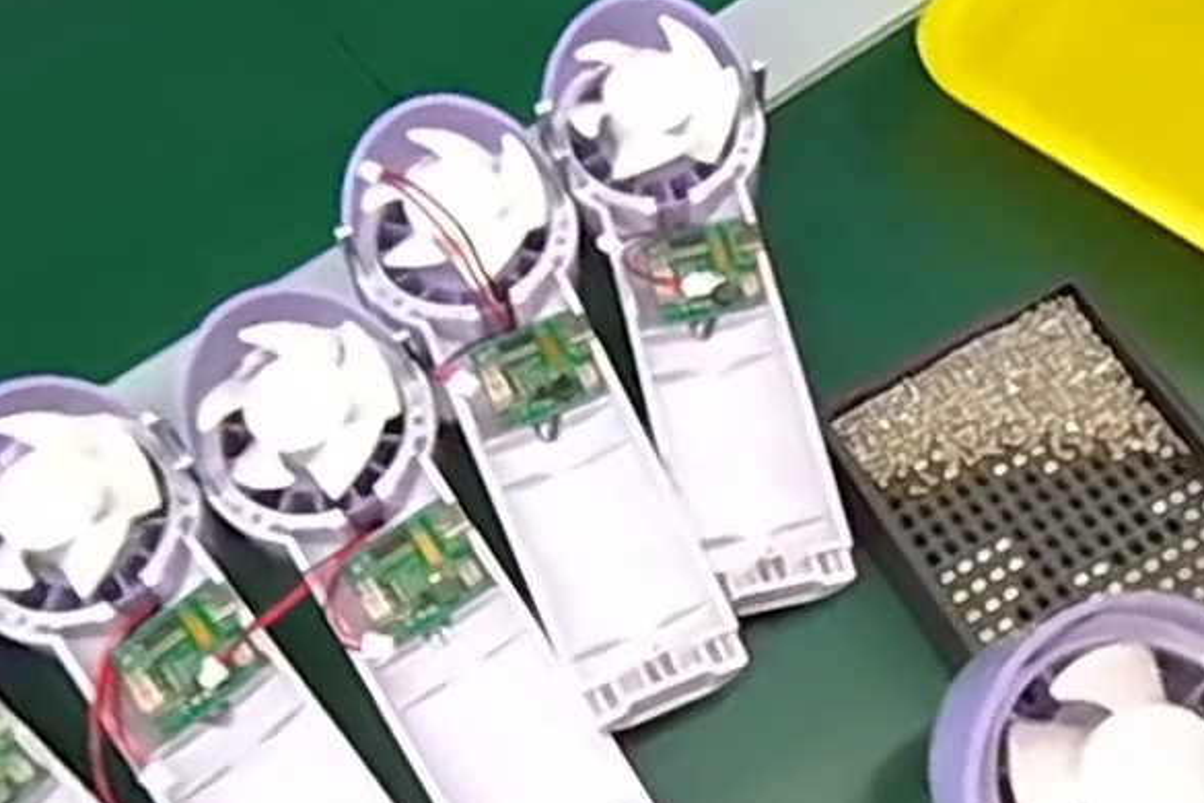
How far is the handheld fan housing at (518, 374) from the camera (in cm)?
34.6
